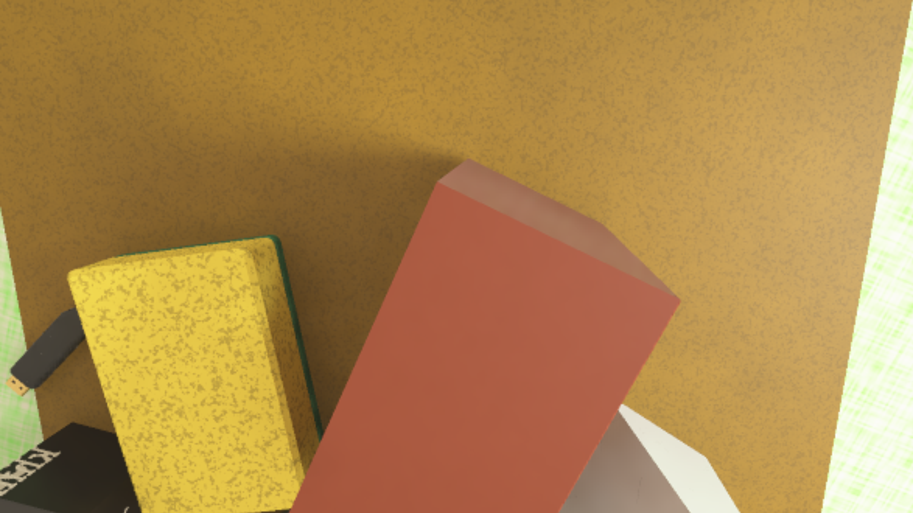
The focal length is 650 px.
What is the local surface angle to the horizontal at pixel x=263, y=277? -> 88°
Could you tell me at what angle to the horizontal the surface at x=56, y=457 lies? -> 90°
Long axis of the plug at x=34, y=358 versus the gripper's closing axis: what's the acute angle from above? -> 43°
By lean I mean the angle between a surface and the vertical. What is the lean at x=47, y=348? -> 89°
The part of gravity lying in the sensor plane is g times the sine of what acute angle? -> 12°
